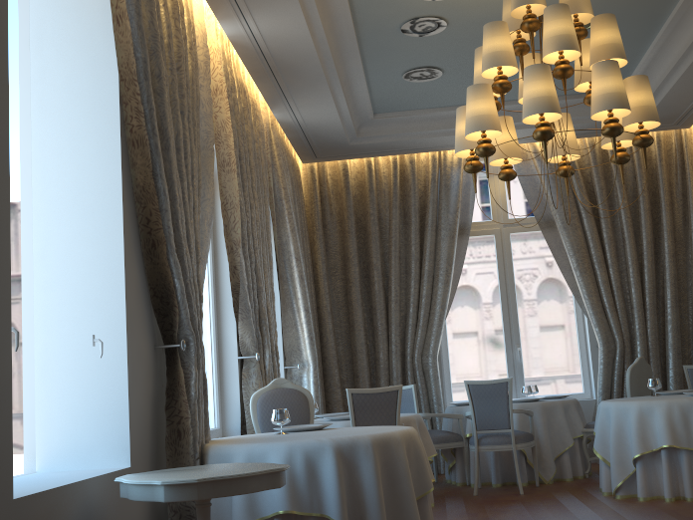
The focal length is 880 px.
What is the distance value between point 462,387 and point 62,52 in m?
13.7

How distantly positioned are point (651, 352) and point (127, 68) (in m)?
7.86

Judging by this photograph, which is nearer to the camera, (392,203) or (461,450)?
(461,450)

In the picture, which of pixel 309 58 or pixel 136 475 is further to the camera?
pixel 309 58

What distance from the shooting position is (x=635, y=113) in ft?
20.0

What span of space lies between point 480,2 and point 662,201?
4663mm

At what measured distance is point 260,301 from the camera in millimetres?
7868

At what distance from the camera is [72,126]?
5.14 metres

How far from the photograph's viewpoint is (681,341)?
10.7m

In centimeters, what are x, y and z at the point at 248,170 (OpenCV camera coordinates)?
(-88, -80, 793)

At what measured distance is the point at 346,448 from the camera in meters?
5.10

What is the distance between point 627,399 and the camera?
796 centimetres

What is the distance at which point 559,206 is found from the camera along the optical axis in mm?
11115

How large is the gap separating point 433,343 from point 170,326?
5926 millimetres

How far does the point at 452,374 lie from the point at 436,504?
9722 millimetres

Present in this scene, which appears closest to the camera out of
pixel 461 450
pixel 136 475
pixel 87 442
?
pixel 136 475

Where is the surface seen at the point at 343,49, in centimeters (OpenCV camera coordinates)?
(-3, -198, 830)

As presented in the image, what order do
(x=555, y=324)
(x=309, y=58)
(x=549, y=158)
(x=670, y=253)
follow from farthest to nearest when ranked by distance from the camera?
1. (x=555, y=324)
2. (x=670, y=253)
3. (x=309, y=58)
4. (x=549, y=158)

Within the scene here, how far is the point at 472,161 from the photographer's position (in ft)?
21.3

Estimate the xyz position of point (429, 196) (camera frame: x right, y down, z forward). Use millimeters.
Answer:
(1068, -813, 11335)

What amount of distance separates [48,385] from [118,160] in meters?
1.32

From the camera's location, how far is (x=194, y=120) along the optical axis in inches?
246

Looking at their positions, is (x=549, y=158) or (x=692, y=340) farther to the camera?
(x=692, y=340)
